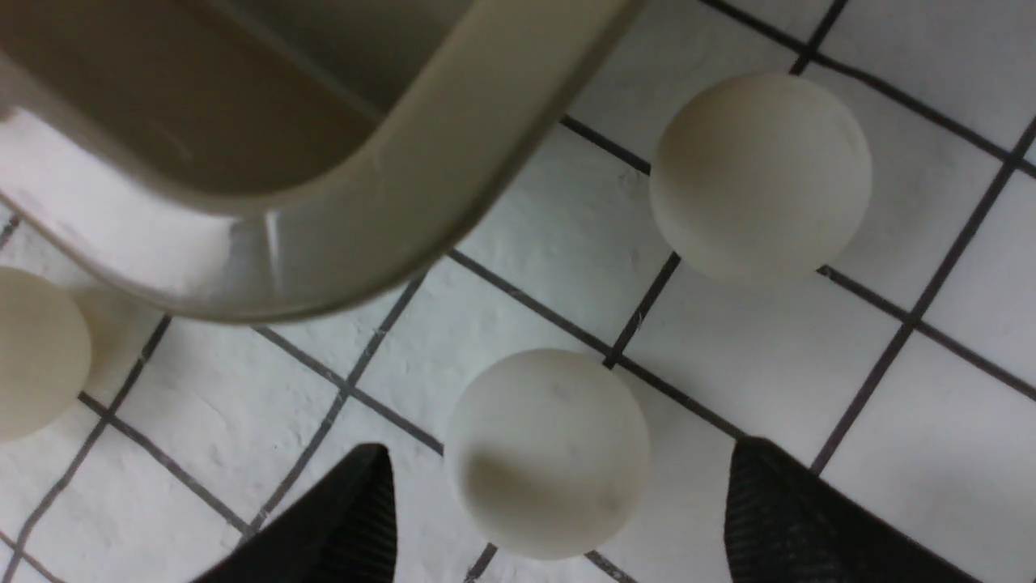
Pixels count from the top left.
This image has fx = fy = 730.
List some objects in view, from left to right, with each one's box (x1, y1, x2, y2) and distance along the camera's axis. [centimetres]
- white ball: [0, 267, 91, 442]; 15.6 cm
- white ball: [650, 74, 872, 283]; 13.2 cm

